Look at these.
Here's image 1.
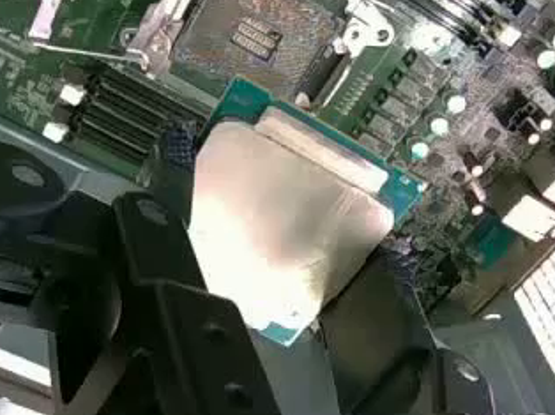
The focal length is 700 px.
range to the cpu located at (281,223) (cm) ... 15.0
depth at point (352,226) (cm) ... 15.1
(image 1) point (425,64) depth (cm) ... 31.6
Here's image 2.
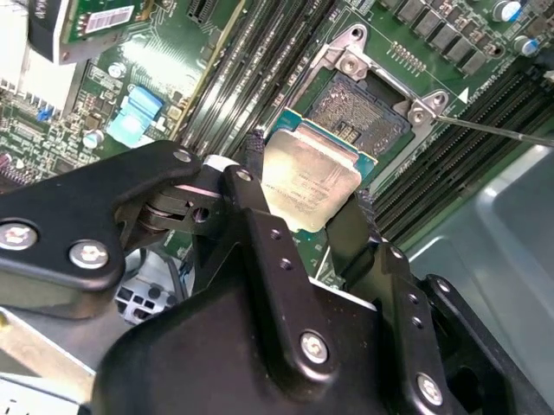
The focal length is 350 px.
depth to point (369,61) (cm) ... 16.6
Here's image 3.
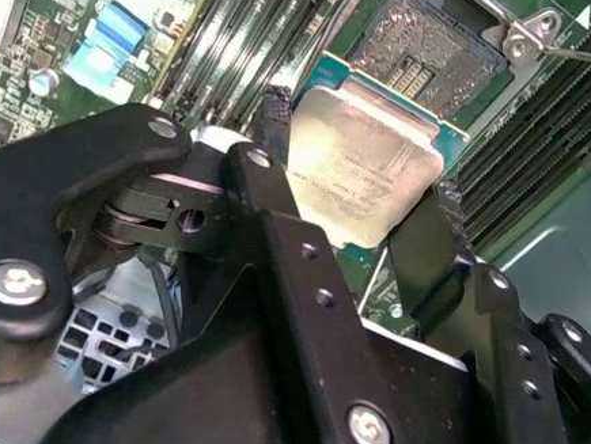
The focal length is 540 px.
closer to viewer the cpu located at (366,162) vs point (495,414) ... point (495,414)
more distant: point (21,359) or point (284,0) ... point (284,0)
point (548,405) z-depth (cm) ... 8.4
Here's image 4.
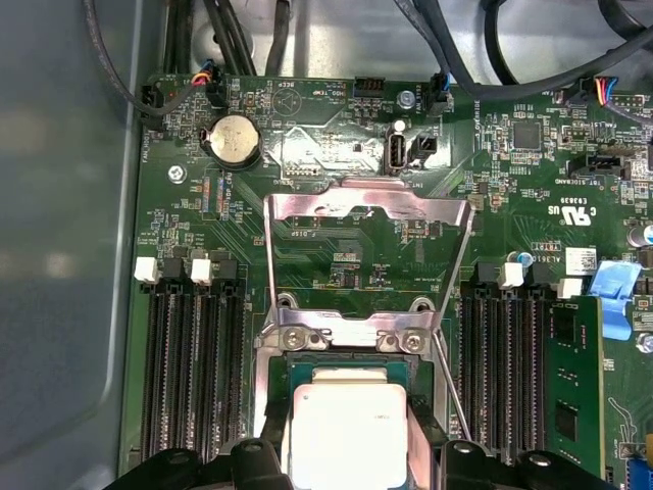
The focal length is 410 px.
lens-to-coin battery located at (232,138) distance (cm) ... 16.3
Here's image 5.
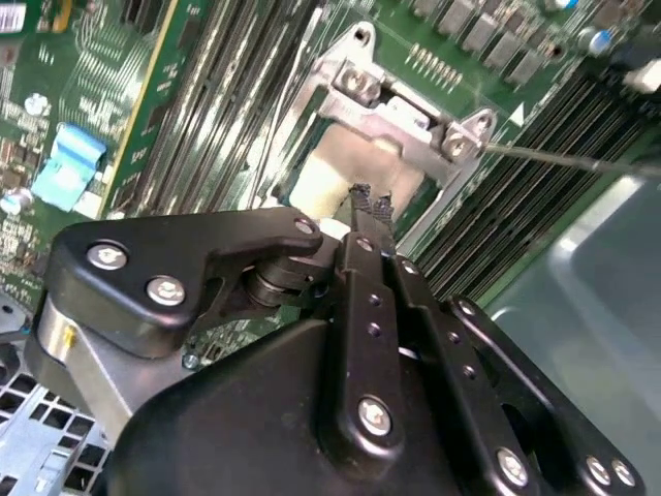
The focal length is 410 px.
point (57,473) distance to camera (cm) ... 21.2
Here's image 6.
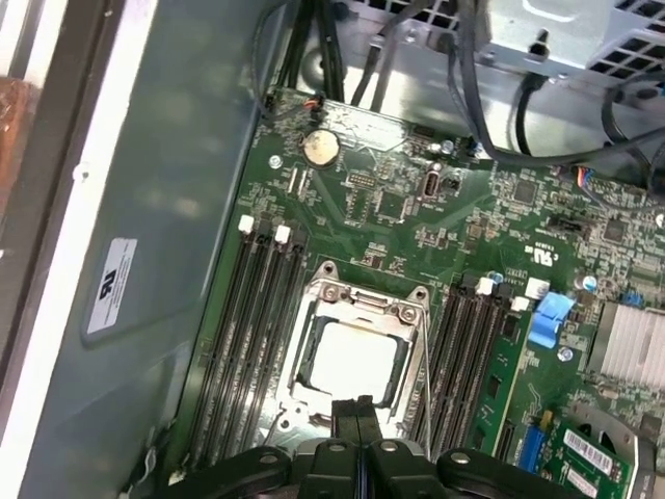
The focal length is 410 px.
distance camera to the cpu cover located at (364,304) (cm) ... 23.5
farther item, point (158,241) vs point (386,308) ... point (386,308)
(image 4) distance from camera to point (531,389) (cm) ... 15.7
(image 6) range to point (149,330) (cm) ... 17.1
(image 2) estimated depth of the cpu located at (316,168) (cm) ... 14.1
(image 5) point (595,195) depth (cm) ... 17.1
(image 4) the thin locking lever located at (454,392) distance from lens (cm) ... 15.8
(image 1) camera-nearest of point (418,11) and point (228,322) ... point (228,322)
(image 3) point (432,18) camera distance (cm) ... 18.9
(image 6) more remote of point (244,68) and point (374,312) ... point (374,312)
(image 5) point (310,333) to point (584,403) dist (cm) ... 11.3
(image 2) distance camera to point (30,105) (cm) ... 19.2
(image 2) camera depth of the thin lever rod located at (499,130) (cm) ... 14.2
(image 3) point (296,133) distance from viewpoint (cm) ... 14.0
